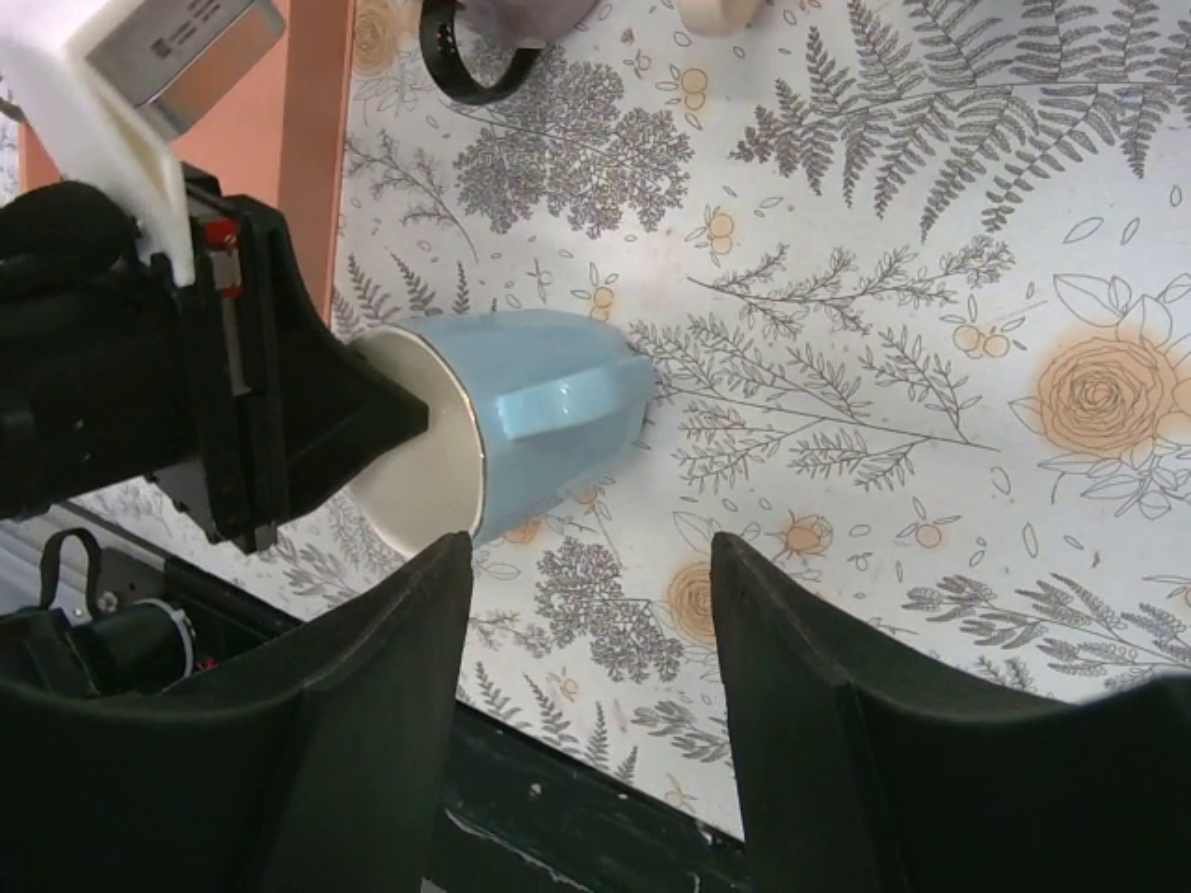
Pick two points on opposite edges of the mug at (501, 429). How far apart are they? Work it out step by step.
True span: about 7.7 cm
Endpoints: (494, 313), (508, 529)
Apparent span = sqrt((508 - 494)^2 + (529 - 313)^2) = 216 px
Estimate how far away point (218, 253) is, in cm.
17.4
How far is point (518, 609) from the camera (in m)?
0.378
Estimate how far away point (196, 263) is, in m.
0.171
